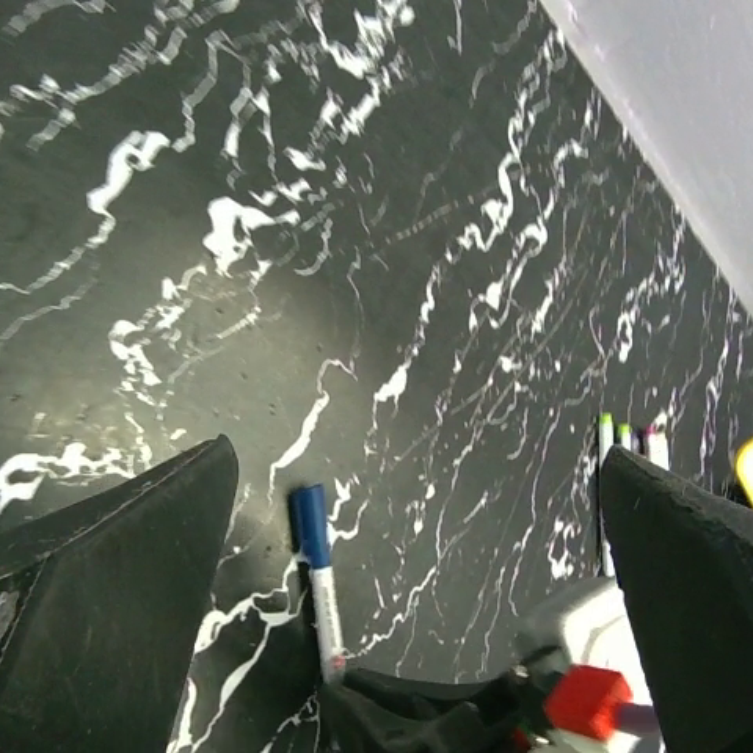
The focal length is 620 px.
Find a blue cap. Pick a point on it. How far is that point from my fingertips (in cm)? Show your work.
Where the fingertips would meet: pixel (414, 459), depth ~ 14.9 cm
Blue cap: pixel (309, 501), depth ~ 31.0 cm
Ahead = object depth - fingertip depth = 31.0 - 14.9 = 16.1 cm
Right of the fingertips ~ -5.5 cm
Down from the fingertips ~ 4.2 cm
Straight-line distance = sqrt(ahead**2 + right**2 + down**2) = sqrt(16.1**2 + (-5.5)**2 + 4.2**2) = 17.5 cm
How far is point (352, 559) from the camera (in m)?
0.334
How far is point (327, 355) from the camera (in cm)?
33.8
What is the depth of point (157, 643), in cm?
10.7
